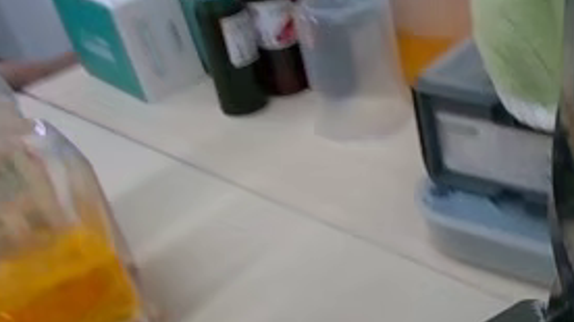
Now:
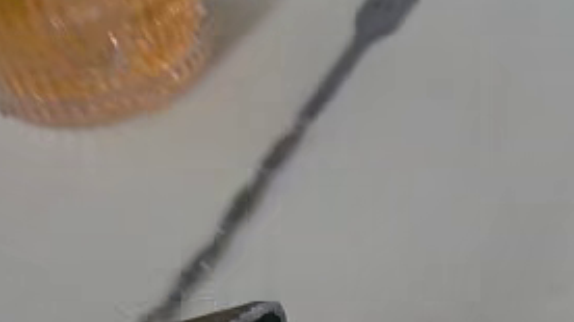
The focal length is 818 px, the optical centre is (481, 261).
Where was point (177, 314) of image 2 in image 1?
out of view
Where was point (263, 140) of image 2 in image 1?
out of view
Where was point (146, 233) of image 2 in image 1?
out of view
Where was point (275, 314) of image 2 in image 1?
on the gripper
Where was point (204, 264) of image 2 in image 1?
out of view
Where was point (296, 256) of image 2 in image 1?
out of view
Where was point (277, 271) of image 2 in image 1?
out of view
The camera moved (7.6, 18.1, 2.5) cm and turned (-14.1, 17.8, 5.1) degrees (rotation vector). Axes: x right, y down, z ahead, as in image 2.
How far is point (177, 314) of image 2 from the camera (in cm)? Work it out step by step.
Same point in image 1: out of view, so can't triangulate
Depth ≈ 19.6 cm
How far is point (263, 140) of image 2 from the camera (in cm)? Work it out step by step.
Same point in image 1: out of view, so can't triangulate
Depth ≈ 23.2 cm
